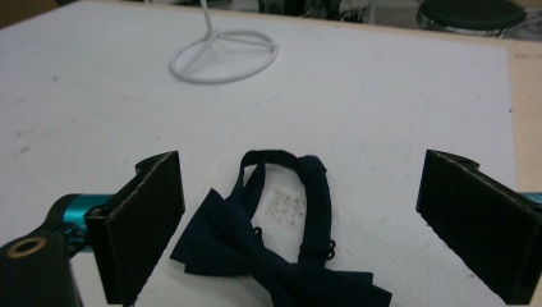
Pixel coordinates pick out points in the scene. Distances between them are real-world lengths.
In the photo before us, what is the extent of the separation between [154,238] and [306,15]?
5.883 ft

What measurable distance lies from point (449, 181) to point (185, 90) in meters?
0.279

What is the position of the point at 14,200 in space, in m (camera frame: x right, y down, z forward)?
(-0.201, 0.037, 0.217)

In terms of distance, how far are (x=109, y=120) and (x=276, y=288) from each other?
24.0 cm

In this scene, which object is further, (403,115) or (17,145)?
(17,145)

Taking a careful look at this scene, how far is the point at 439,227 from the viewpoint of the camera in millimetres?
89

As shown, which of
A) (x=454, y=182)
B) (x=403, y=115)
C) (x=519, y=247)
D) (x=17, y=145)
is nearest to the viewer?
(x=519, y=247)

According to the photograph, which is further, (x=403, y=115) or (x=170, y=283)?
(x=403, y=115)

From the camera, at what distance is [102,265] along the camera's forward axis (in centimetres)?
6.1

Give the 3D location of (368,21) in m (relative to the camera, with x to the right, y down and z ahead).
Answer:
(0.600, -0.807, 1.691)

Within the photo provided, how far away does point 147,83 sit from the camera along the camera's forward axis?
327 mm

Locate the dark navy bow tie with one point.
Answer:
[275, 246]

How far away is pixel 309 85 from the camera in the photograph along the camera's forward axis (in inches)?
11.45

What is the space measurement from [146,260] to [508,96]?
1.026 ft

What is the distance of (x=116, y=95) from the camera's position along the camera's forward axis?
1.032 feet

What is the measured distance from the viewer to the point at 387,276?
0.498ft

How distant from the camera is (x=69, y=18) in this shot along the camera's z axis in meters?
0.539

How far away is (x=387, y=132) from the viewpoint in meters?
0.231
